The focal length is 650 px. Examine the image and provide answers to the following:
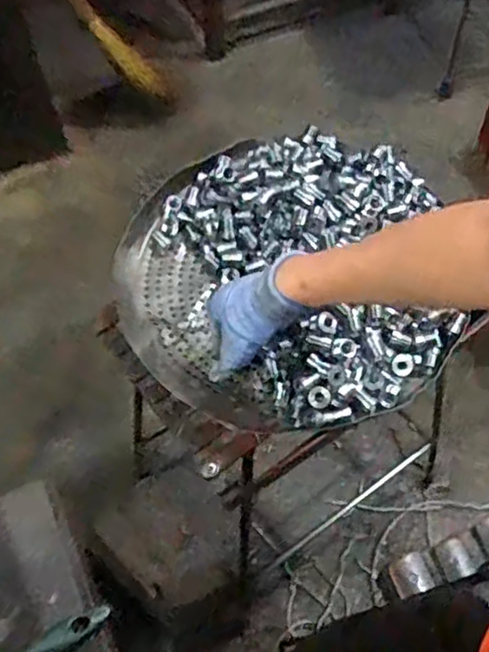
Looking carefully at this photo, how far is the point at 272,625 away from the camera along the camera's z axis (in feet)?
3.83

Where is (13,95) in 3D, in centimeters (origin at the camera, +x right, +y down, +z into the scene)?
(-59.5, -59.6, 176.5)

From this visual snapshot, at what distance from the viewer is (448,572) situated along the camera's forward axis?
624mm

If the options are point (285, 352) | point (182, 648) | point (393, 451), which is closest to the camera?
point (285, 352)

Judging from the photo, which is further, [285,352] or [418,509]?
[418,509]

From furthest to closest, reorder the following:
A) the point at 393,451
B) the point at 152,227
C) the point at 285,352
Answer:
the point at 393,451, the point at 152,227, the point at 285,352

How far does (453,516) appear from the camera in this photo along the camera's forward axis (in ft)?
4.07

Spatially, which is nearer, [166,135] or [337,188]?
[337,188]

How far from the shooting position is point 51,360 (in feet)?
4.97

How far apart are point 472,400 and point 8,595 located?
1.06 m

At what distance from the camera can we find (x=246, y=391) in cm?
67.4

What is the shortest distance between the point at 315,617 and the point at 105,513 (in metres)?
0.45

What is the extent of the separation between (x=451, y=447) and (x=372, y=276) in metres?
0.99

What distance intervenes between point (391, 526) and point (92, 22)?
1412mm

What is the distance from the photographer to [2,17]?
64.25 inches

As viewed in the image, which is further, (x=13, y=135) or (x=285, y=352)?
(x=13, y=135)

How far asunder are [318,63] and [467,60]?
469 mm

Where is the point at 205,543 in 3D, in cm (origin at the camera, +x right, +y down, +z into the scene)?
(-7.2, 41.2, 123.0)

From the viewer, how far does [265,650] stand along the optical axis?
1160 mm

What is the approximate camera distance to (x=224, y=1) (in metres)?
2.10

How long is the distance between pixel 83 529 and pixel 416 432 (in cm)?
67.3

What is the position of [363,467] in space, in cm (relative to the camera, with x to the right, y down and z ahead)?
(24.5, 28.9, 130.7)

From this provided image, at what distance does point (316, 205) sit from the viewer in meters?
0.69
